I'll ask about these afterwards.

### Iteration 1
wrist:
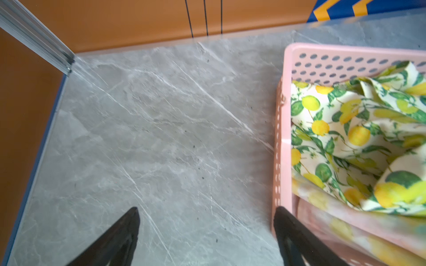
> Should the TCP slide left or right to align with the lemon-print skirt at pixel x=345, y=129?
right

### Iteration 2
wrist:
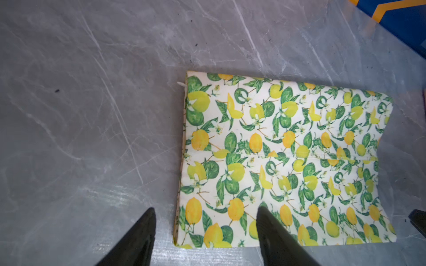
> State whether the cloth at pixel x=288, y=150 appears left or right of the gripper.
right
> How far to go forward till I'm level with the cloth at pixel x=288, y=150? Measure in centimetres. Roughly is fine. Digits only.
11

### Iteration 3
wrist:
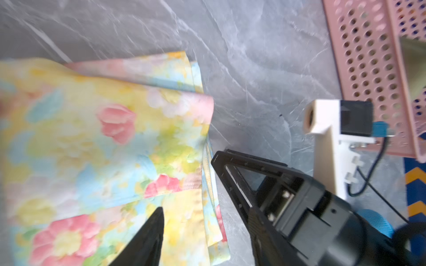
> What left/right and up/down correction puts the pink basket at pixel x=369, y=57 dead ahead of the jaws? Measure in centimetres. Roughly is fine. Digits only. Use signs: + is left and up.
-28, 8
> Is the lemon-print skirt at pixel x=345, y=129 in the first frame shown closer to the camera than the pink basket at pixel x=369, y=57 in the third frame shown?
yes
